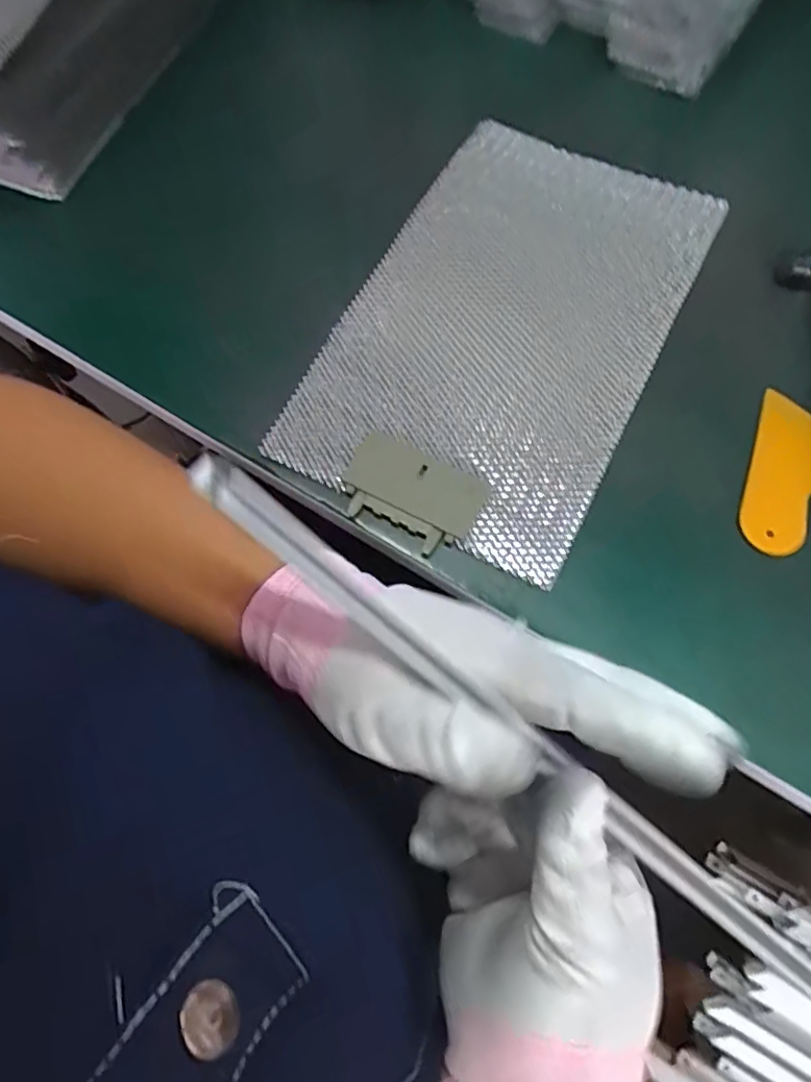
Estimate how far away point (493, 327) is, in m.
0.422
